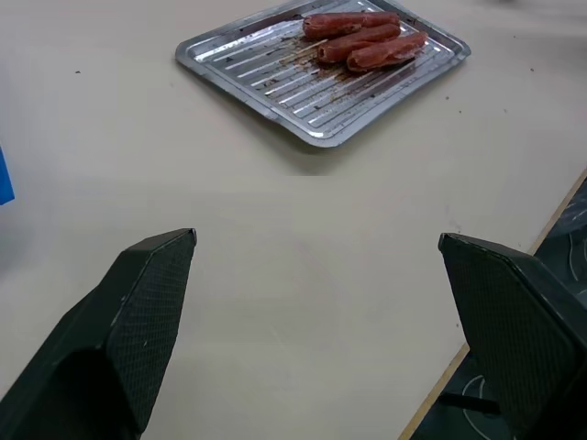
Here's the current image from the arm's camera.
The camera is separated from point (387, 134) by 23cm.
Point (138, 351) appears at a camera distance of 6cm.
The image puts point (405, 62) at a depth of 27cm.
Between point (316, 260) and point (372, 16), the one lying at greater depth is point (372, 16).
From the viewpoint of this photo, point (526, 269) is 7cm away.
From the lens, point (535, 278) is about 7cm away.
